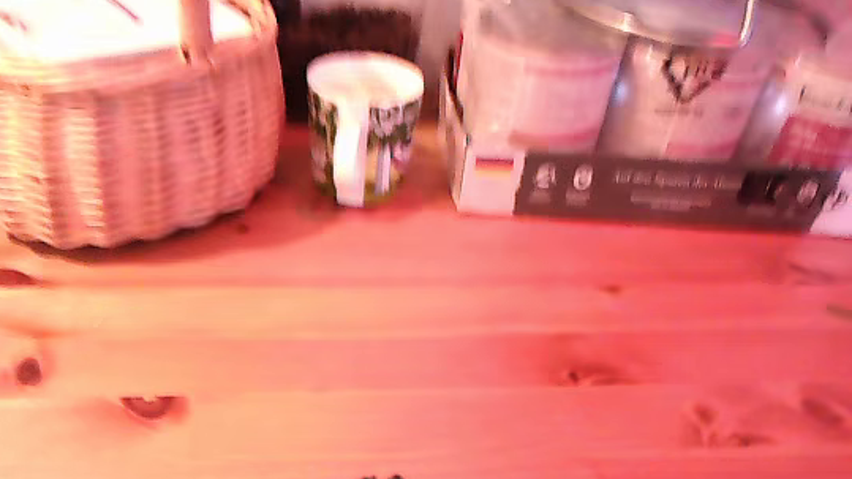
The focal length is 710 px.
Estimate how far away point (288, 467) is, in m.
0.344
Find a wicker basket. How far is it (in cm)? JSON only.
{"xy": [101, 132], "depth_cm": 40.6}
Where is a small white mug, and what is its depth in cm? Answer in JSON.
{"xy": [365, 128], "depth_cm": 47.9}
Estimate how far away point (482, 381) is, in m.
0.396
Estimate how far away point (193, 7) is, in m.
0.409
